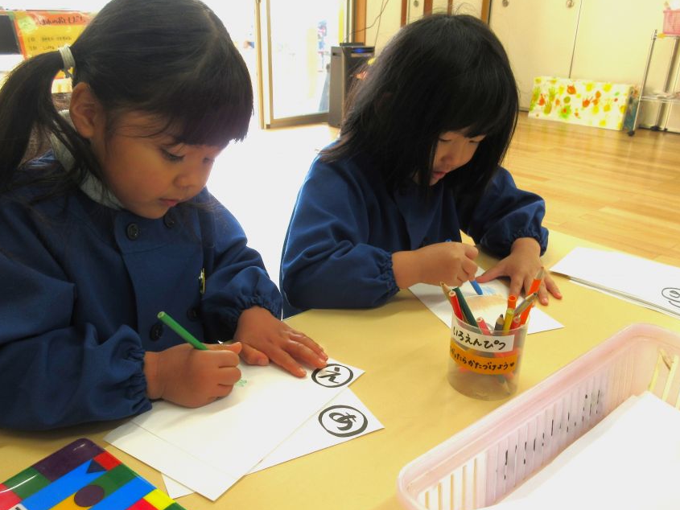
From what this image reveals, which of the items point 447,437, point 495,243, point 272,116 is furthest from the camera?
point 272,116

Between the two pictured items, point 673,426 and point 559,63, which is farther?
point 559,63

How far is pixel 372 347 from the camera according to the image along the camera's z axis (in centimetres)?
70

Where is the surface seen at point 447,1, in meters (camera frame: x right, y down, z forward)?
(1.00, -2.36, 5.30)

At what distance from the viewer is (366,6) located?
15.6 ft

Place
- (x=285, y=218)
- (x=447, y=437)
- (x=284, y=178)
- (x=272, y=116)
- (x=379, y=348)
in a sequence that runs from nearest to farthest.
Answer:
(x=447, y=437), (x=379, y=348), (x=285, y=218), (x=284, y=178), (x=272, y=116)

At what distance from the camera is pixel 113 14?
24.2 inches

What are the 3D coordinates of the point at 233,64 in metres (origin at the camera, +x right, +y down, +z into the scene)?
(-0.12, -0.21, 0.65)

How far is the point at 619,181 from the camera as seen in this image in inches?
121

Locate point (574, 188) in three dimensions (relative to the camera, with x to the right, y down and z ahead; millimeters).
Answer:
(1222, -345, 2924)

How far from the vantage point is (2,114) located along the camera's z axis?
2.03 feet

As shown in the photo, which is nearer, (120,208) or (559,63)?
(120,208)

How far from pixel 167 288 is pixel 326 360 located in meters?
0.26

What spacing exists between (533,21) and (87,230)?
5.62 m

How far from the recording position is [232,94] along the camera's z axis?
64cm

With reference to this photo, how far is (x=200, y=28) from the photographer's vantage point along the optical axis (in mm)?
623

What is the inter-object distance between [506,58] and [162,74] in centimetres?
54

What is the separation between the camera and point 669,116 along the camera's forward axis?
4539 mm

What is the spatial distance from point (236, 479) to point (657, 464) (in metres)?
0.38

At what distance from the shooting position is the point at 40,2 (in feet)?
11.4

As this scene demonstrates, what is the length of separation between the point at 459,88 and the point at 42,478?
70cm

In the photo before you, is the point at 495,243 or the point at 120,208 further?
the point at 495,243

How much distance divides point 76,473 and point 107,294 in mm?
294
